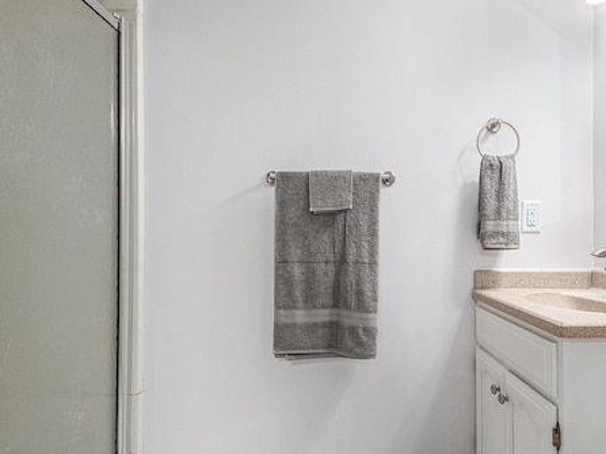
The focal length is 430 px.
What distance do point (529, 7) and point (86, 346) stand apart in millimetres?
2118

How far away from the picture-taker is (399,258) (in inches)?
67.8

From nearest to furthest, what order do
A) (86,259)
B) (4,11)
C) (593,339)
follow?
(593,339)
(4,11)
(86,259)

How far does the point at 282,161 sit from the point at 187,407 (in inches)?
42.2

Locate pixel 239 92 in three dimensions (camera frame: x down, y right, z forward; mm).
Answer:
(-546, -251, 1790)

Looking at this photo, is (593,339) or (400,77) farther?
(400,77)

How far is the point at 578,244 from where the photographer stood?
65.3 inches

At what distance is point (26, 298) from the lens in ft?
4.04

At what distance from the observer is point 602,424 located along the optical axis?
0.96 metres

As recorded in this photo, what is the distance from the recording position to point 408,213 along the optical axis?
67.7 inches

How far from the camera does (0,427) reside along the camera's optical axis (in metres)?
1.13

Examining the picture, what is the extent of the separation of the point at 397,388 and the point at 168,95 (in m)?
1.51

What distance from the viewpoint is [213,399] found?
5.82 ft

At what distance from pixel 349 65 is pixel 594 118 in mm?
1036

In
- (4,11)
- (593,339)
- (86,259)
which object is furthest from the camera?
(86,259)

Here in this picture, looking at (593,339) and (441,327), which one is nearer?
(593,339)

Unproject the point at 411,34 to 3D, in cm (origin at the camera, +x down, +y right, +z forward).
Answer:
(-79, 45, 173)

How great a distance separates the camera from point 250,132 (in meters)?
1.78

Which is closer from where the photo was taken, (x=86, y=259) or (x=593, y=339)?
(x=593, y=339)

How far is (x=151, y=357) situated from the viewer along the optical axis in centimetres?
180

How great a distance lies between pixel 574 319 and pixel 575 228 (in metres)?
0.81

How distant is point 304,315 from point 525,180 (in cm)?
105

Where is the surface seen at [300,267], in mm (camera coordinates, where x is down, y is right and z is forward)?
(159, -5, 1678)
